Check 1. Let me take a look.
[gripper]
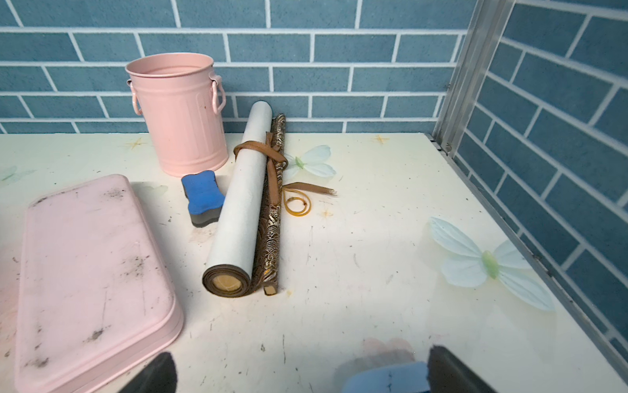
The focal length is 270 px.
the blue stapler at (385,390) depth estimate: 6 in.
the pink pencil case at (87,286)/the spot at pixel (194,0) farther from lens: The spot at pixel (194,0).
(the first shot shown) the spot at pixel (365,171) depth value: 15 in.
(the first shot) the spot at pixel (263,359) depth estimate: 7 in.
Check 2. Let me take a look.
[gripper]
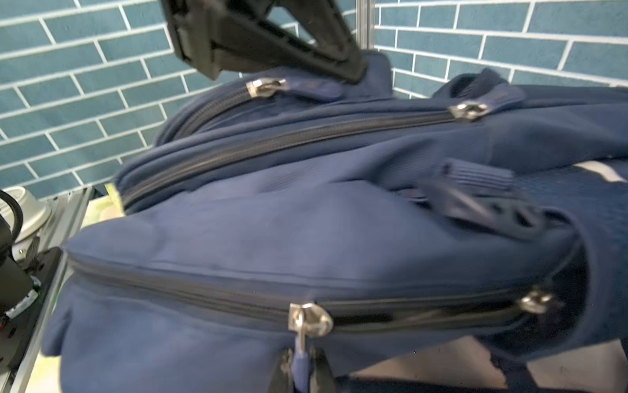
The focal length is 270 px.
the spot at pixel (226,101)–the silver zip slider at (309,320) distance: 4 in.
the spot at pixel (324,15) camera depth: 6 in.
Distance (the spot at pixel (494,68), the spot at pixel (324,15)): 19 in.
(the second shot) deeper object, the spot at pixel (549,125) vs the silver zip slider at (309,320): The spot at pixel (549,125).
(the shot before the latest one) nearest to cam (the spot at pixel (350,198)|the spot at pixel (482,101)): The spot at pixel (350,198).
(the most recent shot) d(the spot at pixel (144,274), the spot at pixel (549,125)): 7 in.
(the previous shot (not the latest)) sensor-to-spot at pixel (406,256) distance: 10 in.
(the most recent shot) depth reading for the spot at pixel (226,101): 5 in.
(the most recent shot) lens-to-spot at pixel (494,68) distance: 19 in.
